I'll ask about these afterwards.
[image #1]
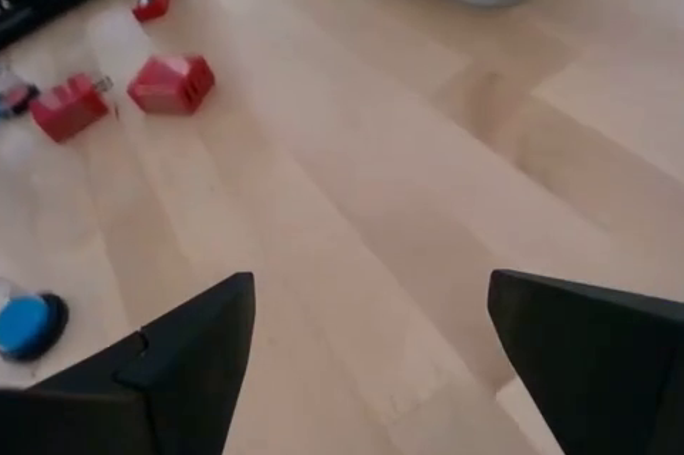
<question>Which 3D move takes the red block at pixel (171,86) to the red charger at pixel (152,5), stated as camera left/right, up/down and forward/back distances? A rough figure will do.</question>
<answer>left by 7 centimetres, up by 12 centimetres, forward by 13 centimetres</answer>
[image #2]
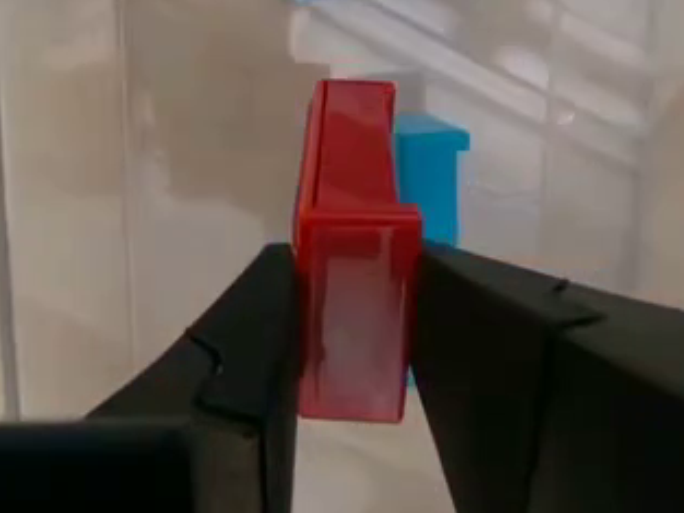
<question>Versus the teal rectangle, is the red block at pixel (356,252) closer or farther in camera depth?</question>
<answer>closer</answer>
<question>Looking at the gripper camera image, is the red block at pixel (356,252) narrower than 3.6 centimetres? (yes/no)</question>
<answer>yes</answer>
